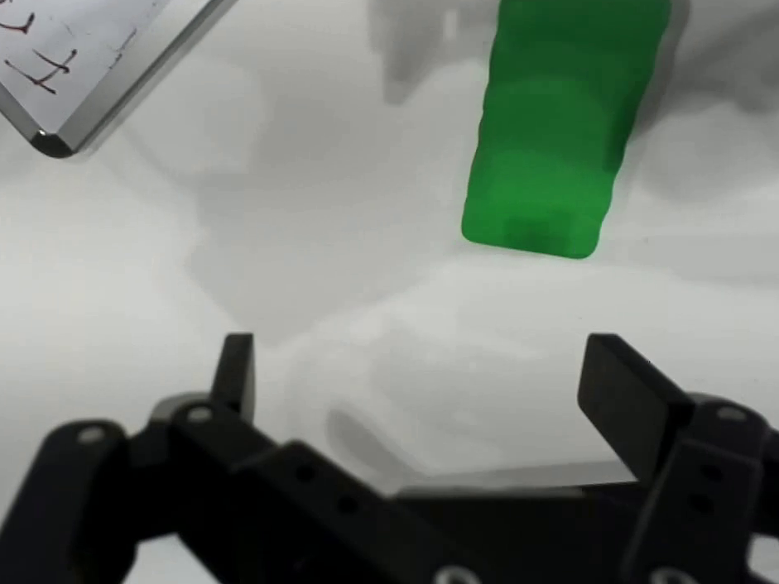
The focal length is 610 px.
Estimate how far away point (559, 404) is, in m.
0.320
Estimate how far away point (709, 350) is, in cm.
27.9
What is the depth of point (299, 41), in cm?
26.4
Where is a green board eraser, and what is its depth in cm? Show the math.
Location: (579, 35)
Endpoints: (483, 101), (632, 127)
Size in the image = √((632 - 483)² + (127 - 101)²) = 151 px
True size ≈ 5.4 cm
Depth = focal length × true size / size in the image = 610 × 5.4 / 151 = 21.8 cm
